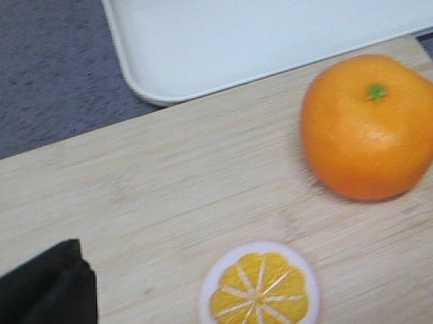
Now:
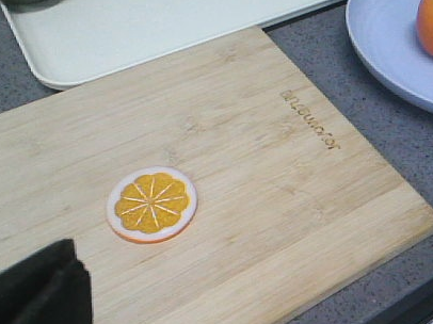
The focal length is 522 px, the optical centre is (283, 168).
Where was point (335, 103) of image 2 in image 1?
out of view
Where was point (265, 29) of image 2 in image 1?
[419, 38]
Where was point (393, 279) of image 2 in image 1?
out of view
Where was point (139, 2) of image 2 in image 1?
out of view
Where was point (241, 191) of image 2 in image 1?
[381, 295]
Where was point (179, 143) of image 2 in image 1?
[300, 205]
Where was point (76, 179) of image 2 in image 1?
[164, 245]
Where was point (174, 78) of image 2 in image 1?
[299, 105]
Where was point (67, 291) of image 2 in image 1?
on the gripper
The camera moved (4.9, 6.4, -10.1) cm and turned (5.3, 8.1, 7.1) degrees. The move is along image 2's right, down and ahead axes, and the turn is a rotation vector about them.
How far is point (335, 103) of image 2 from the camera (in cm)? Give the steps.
Match in image 1: out of view, so can't triangulate
Depth ~ 42.8 cm
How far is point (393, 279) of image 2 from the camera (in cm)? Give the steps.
Match in image 1: out of view, so can't triangulate
Depth ~ 33.0 cm
